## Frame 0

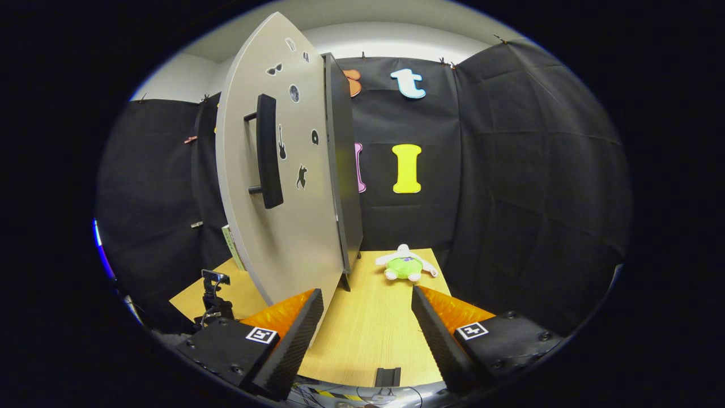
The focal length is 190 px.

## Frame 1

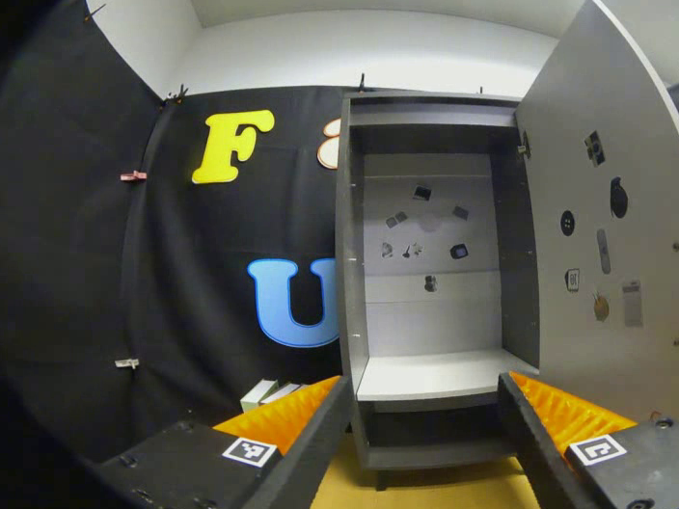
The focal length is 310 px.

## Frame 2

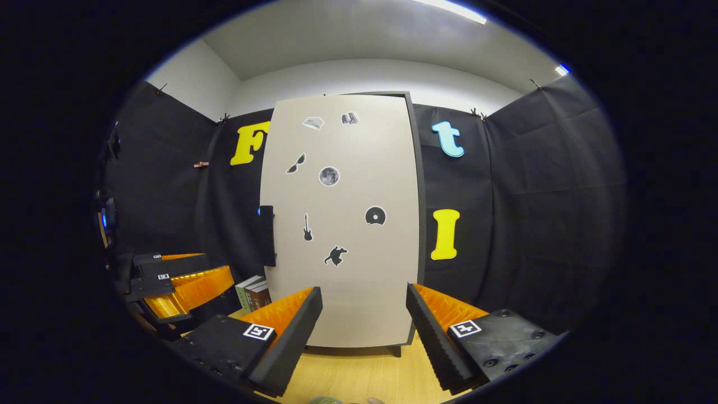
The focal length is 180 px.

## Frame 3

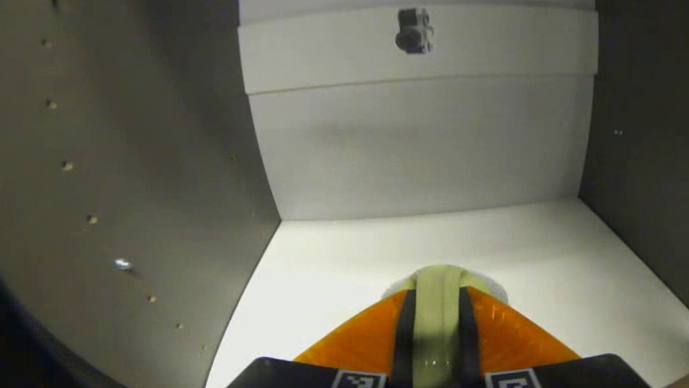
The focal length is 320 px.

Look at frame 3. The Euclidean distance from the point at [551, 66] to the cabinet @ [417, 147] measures 0.16 meters.
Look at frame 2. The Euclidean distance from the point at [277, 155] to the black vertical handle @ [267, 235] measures 0.23 meters.
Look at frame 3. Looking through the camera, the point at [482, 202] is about 0.32 meters away.
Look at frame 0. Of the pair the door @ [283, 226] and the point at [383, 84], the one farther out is the point at [383, 84].
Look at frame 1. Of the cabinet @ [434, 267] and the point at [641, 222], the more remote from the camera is the cabinet @ [434, 267].
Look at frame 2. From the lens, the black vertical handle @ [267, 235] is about 0.37 meters away.
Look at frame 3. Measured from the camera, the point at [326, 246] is 0.32 meters away.
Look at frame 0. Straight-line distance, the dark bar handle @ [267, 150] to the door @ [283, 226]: 0.13 meters.
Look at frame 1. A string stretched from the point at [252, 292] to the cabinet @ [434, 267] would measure 0.56 meters.
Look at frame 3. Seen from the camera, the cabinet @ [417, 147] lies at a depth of 0.30 meters.
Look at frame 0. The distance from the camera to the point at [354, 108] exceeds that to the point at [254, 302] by 0.34 meters.
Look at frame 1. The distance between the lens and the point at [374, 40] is 1.25 meters.
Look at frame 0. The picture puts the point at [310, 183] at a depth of 0.35 meters.
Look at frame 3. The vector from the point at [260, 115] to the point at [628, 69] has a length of 0.35 meters.
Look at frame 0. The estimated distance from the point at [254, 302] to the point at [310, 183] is 0.65 meters.
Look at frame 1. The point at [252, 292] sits 0.95 meters from the camera.
